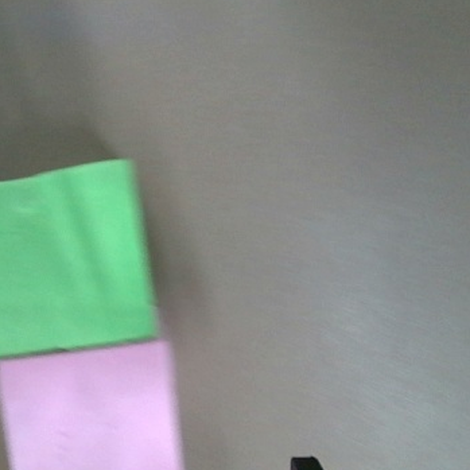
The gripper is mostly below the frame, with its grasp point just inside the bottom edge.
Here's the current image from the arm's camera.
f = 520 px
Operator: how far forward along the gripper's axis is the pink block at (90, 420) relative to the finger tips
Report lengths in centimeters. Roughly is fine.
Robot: 2 centimeters
